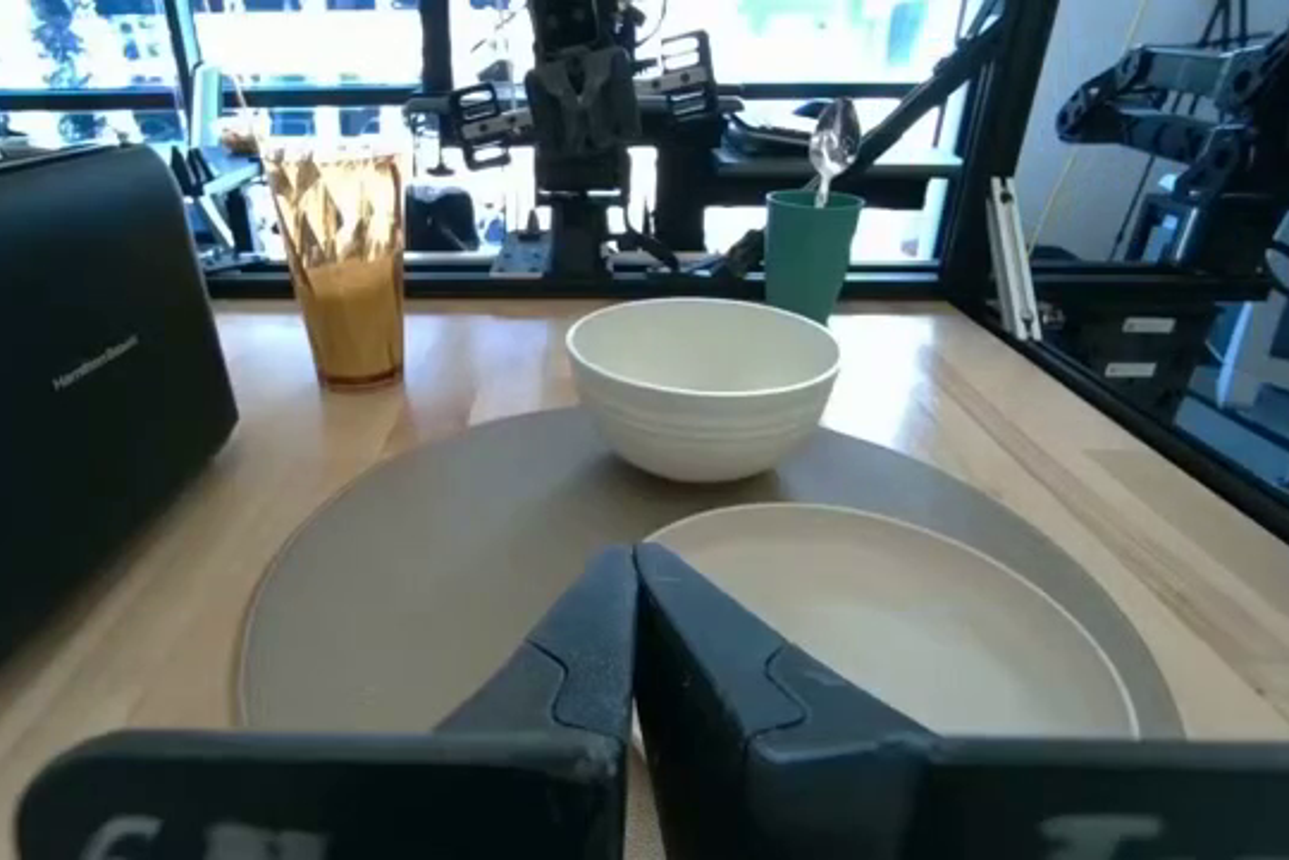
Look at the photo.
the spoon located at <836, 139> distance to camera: 0.67 meters.
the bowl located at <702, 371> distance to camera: 0.51 meters.
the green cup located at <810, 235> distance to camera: 0.65 meters.
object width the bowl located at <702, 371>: 0.13 meters.
